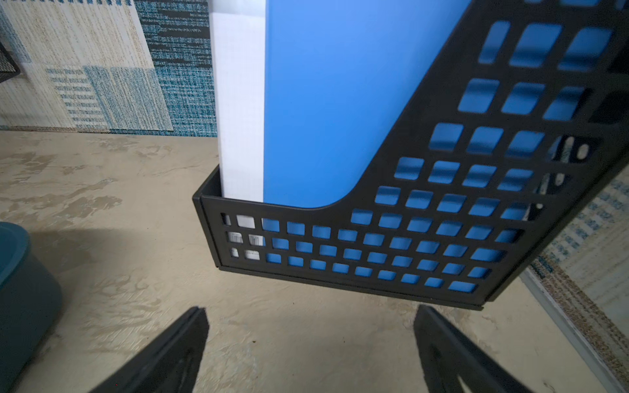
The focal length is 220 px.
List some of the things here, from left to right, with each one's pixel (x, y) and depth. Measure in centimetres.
- white paper notebook: [238, 29]; 14.3 cm
- blue folder: [339, 75]; 14.4 cm
- black mesh object: [520, 120]; 11.1 cm

